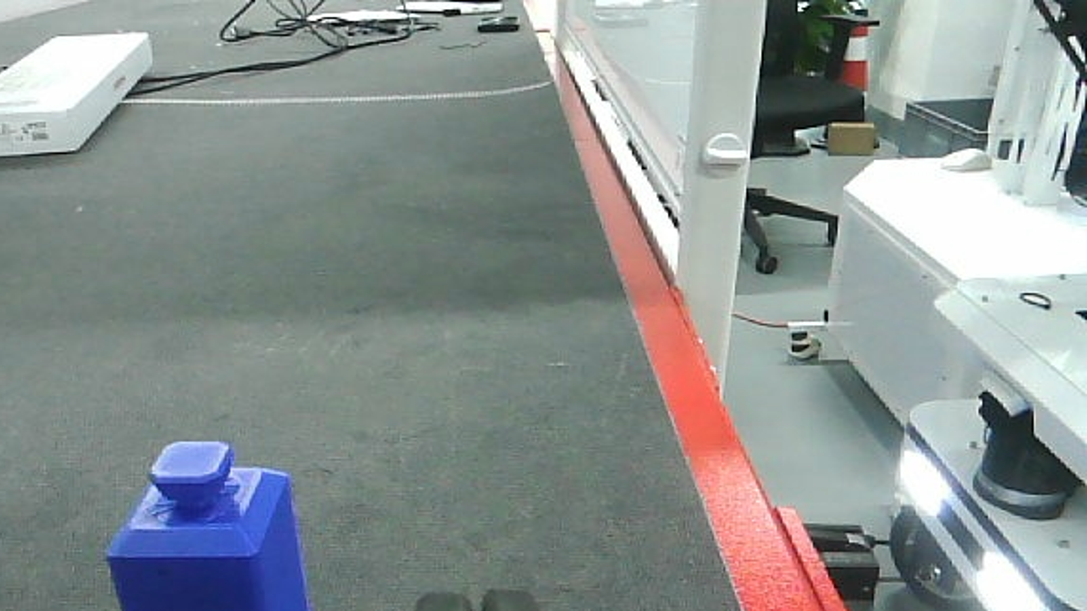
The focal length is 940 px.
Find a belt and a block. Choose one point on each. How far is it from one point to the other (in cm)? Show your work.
Belt: pixel (345, 248), depth: about 72.7 cm
Block: pixel (212, 589), depth: about 27.9 cm
Offset in the image plane: about 18.7 cm
Depth offset = 72.7 - 27.9 = 44.8 cm
Total distance = sqrt(offset in the image plane^2 + depth offset^2) = sqrt(18.7^2 + 44.8^2) = 48.5 cm
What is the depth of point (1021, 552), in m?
1.10
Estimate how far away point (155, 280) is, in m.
0.68
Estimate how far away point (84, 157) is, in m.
1.00
